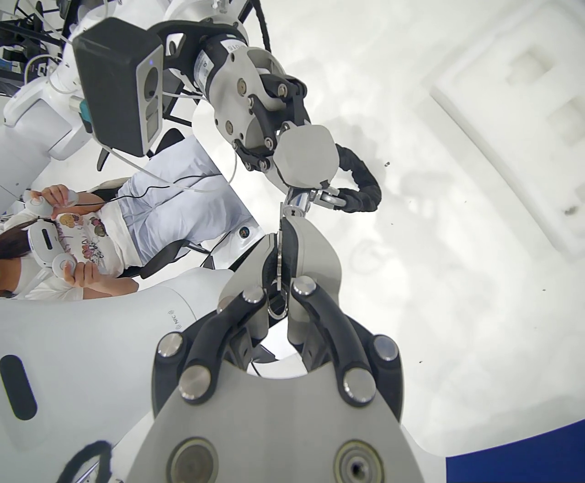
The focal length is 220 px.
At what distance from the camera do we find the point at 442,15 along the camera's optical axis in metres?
0.308

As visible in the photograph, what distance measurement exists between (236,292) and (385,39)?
0.485m

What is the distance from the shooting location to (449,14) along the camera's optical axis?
11.92 inches

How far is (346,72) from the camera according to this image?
394mm

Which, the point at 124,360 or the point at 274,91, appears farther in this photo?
the point at 124,360

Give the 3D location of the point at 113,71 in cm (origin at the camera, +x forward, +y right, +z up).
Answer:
(9.4, -8.0, 7.4)

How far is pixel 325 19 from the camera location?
39.5 centimetres

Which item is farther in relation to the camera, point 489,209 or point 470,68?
point 489,209

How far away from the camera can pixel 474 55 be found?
0.275 meters

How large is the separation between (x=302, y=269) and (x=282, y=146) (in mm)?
92

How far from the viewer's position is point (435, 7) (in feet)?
1.015

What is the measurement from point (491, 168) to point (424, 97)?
0.154 metres

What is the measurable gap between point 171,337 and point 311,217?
0.413 m

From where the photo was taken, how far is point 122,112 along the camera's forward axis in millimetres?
115

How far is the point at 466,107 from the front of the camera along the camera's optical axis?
0.946ft

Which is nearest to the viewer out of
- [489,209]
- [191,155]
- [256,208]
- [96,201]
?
[489,209]

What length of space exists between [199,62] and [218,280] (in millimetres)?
448

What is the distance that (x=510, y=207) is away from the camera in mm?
306

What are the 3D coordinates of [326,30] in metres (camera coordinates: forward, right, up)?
(0.397, 0.078, 0.385)

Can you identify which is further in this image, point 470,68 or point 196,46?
point 470,68

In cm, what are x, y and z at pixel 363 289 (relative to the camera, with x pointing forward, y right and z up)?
(43.6, 15.5, -11.8)

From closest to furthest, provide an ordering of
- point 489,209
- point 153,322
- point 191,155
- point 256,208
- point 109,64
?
point 109,64 → point 489,209 → point 153,322 → point 256,208 → point 191,155

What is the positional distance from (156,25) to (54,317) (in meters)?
0.364
